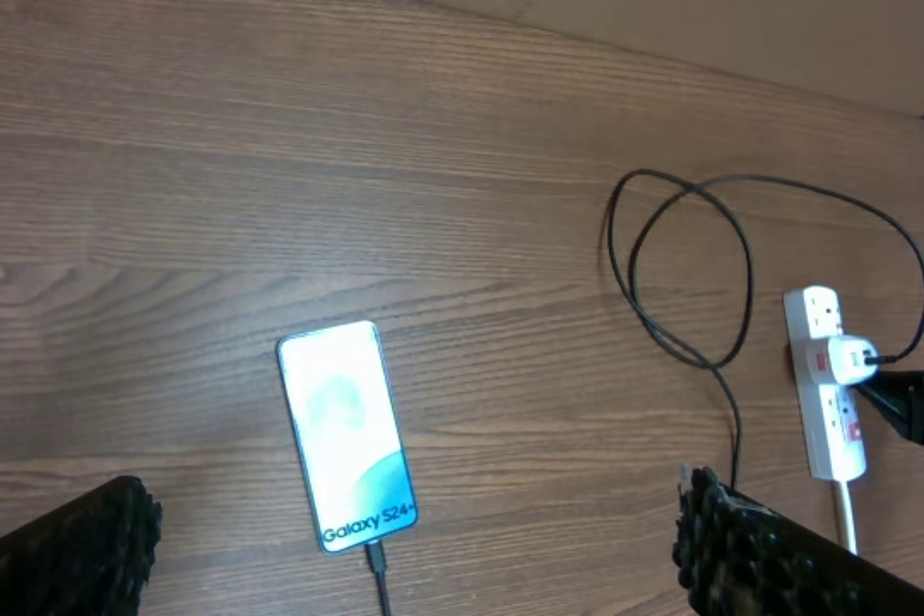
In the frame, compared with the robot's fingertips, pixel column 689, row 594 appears lower.
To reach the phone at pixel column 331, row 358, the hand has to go left.
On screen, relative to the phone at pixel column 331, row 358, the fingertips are lower.
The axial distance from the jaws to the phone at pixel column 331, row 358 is 0.283 meters.
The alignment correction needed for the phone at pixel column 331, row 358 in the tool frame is 0.068 meters to the left and 0.142 meters down.
